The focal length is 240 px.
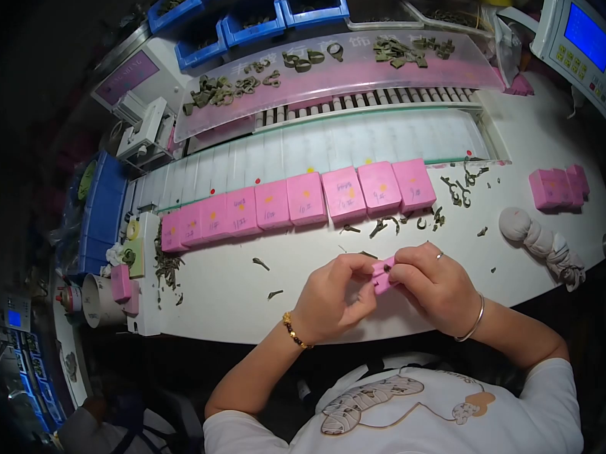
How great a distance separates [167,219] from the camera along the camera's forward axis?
0.413m

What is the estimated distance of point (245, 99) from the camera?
342 millimetres

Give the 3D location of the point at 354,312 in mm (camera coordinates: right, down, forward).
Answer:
(56, 96, 246)

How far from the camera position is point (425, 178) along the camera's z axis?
30.8 cm

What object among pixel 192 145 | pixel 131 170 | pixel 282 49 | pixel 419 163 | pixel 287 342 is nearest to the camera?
pixel 287 342

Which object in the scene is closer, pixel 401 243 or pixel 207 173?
pixel 401 243

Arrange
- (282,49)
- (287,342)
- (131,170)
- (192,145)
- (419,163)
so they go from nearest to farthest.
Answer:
(287,342), (419,163), (282,49), (192,145), (131,170)

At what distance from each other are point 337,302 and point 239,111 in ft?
1.050

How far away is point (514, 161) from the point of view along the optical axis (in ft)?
0.991

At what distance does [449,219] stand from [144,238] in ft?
1.835

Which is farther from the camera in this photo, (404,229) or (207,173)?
(207,173)

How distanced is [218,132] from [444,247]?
0.497m

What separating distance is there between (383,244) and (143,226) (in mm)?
463

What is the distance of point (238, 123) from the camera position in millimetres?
460

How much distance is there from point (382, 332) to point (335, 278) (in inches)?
5.66

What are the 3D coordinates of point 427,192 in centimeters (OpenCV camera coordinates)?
(17.9, -5.0, 30.2)

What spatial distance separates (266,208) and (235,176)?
0.113 meters

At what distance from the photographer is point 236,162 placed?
0.425 metres

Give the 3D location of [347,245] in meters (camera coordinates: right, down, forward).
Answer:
(0.067, 0.028, 0.347)

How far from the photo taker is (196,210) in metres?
0.393

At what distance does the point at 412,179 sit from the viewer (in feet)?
1.022

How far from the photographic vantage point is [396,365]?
1.167 ft
